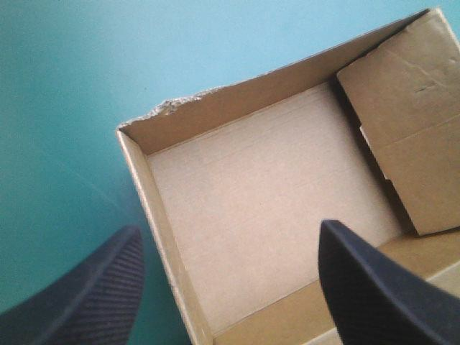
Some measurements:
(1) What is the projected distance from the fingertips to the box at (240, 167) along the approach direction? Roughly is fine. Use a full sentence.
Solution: For the fingertips to be even with the box, the arm must advance 0.23 m.
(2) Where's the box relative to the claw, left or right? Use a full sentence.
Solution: The lateral correction needed for the box is to the right.
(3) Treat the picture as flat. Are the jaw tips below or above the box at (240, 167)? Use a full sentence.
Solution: In the picture, the jaw tips are below the box at (240, 167).
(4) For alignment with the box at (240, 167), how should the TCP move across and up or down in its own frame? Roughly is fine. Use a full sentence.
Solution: Aligning the claw with the box at (240, 167) in the tool frame takes 0.01 m right and 0.07 m down.
